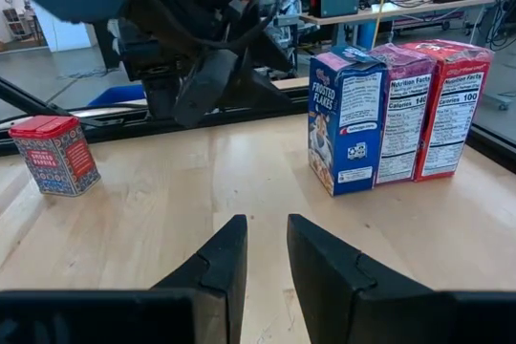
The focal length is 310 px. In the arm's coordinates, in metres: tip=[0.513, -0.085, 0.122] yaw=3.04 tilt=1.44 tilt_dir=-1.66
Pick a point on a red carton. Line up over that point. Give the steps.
Red carton: pixel (464, 58)
Going straight down, the gripper lands: below the image
Offset right in the image: about 0.178 m
Offset up in the image: about 0.175 m
Image right, in the arm's axes = (cos(yaw), sin(yaw)) = (cos(3.04), sin(3.04)) = (-0.995, 0.101)
Image up, in the arm's axes = (-sin(yaw), cos(yaw)) = (-0.101, -0.995)
Move = offset right * image right + offset up * image up = 0.178 * (-0.995, 0.101) + 0.175 * (-0.101, -0.995) = (-0.195, -0.156) m
Goal = tip + move = (0.513, -0.085) + (-0.195, -0.156) = (0.318, -0.241) m
Distance to move = sqrt((-0.195)^2 + (-0.156)^2) = 0.250 m
Lined up already (within 0.02 m)? 0.250 >= 0.02, so no
